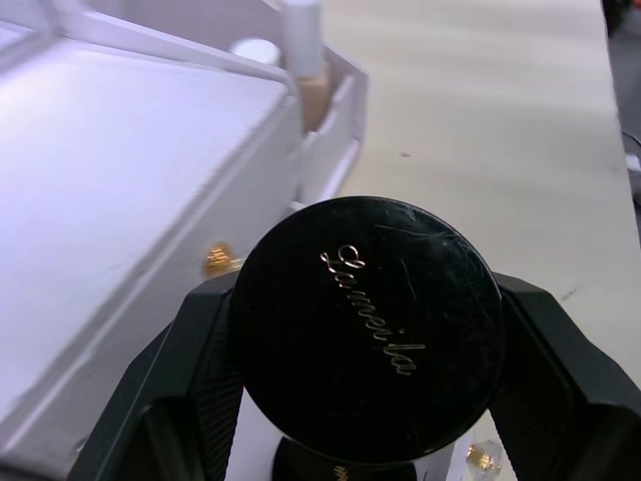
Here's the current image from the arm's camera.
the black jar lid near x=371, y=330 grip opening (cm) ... 4.7
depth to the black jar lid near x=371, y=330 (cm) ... 7.0
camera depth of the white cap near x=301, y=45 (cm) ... 24.3
